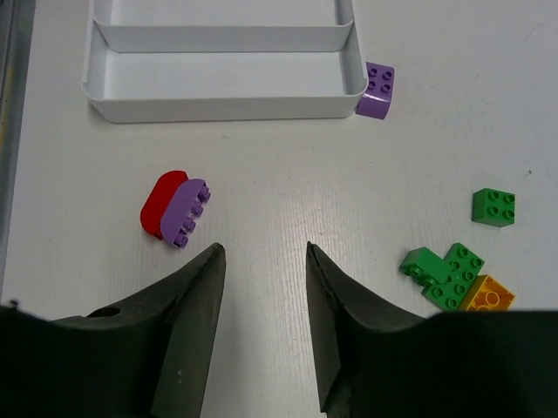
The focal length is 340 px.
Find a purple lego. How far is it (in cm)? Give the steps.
Position in the image: (185, 206)
Edges: (167, 242), (201, 179)
Size in the image = sqrt((201 - 167)**2 + (242 - 179)**2) = 72 px
Actual size ~ 6.3 cm
Distance from the camera = focal length * actual size / size in the image = 340 * 6.3 / 72 = 29.8 cm
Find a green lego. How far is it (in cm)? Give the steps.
Position in the image: (493, 205)
Edges: (491, 224), (496, 191)
Size in the image = sqrt((496 - 491)**2 + (224 - 191)**2) = 33 px
Actual size ~ 3.4 cm
Distance from the camera = focal length * actual size / size in the image = 340 * 3.4 / 33 = 35.0 cm
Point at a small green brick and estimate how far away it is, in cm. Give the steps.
Position in the image: (429, 270)
Edges: (407, 255), (445, 281)
Size in the image = sqrt((445 - 407)**2 + (281 - 255)**2) = 46 px
Actual size ~ 4.0 cm
Distance from the camera = focal length * actual size / size in the image = 340 * 4.0 / 46 = 29.6 cm
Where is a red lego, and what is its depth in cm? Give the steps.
Position in the image: (153, 209)
Edges: (147, 233), (175, 171)
Size in the image = sqrt((175 - 147)**2 + (233 - 171)**2) = 68 px
Actual size ~ 6.0 cm
Distance from the camera = focal length * actual size / size in the image = 340 * 6.0 / 68 = 30.0 cm
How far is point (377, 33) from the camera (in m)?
0.397
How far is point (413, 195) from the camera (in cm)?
35.2
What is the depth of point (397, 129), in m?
0.369
